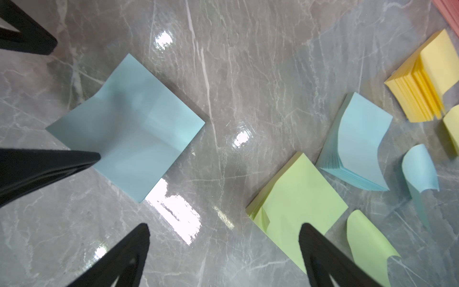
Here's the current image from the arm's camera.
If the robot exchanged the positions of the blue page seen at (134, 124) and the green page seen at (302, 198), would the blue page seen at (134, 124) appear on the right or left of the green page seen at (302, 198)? right
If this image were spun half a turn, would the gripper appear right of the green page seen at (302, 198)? yes
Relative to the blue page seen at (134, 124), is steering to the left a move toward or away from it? toward
